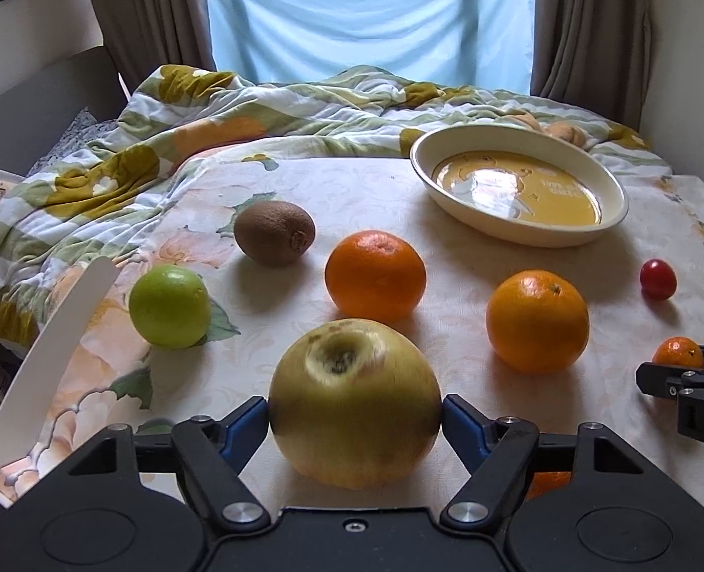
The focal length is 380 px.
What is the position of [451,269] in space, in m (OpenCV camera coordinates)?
(0.068, -0.012, 0.256)

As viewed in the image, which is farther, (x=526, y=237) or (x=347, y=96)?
(x=347, y=96)

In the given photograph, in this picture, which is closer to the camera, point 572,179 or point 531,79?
point 572,179

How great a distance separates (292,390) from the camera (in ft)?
0.41

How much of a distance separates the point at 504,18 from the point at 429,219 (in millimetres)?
1409

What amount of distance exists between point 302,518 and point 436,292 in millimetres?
198

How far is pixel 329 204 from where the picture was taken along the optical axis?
0.33 meters

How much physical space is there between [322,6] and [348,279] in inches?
58.78

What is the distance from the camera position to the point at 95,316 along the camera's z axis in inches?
9.50

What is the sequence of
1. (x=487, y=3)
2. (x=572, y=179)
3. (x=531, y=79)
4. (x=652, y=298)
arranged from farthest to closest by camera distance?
(x=531, y=79)
(x=487, y=3)
(x=572, y=179)
(x=652, y=298)

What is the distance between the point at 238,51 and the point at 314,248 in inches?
60.05

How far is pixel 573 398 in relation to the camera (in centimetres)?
17.8

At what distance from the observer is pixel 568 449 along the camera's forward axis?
8.3 cm

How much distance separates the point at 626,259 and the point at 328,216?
0.25m

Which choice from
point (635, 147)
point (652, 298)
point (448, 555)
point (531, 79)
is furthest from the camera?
point (531, 79)

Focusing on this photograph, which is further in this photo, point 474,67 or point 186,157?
point 474,67

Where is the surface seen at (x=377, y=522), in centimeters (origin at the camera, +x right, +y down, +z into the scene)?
(0.4, 4.1, 5.7)

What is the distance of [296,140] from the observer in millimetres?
757

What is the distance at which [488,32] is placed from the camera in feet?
3.91

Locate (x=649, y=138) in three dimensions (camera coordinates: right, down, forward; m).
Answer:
(1.060, -0.560, 0.988)

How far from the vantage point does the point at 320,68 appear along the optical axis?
1389 millimetres

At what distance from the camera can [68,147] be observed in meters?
0.92

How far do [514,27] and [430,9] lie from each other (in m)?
0.34
